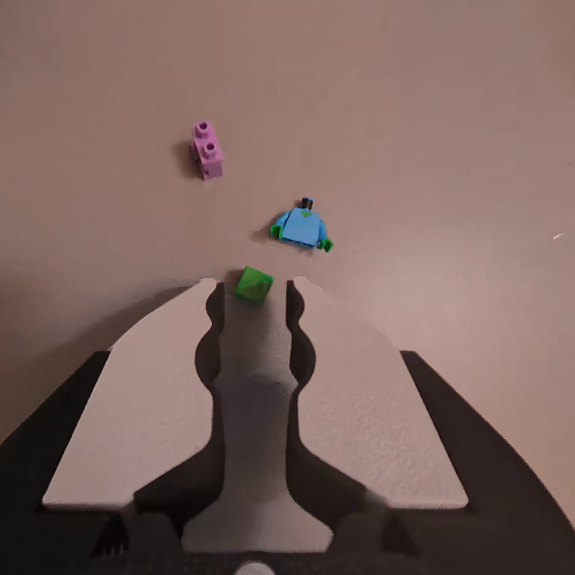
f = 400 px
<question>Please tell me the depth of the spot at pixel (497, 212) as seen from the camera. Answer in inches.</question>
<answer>7.3 inches.</answer>
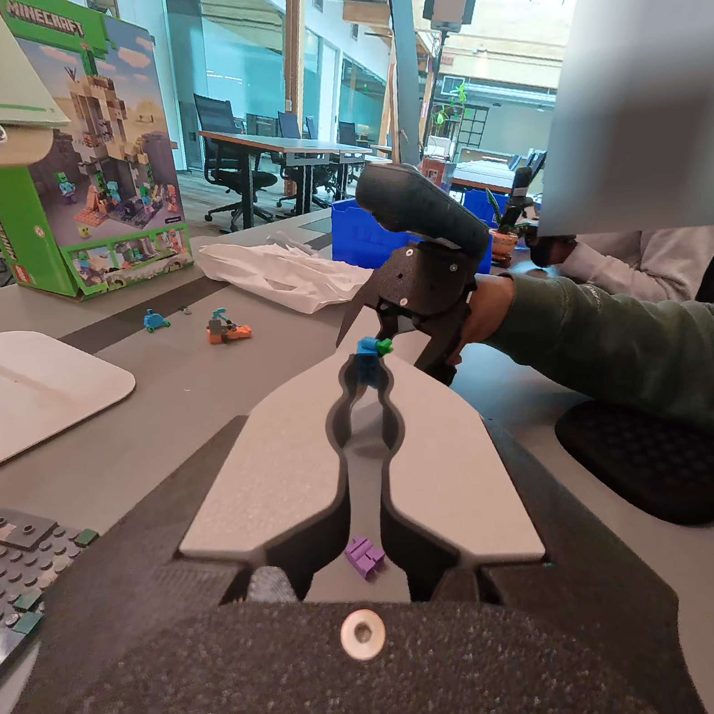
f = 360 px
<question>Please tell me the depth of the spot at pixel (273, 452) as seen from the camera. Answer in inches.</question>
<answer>3.2 inches.</answer>
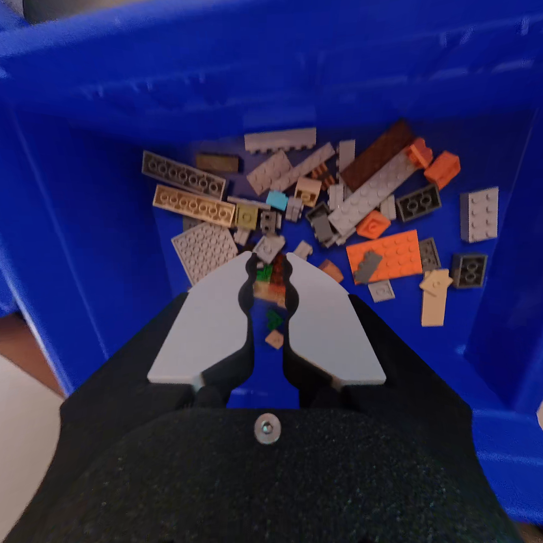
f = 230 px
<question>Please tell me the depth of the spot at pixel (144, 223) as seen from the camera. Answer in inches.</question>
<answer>7.2 inches.</answer>
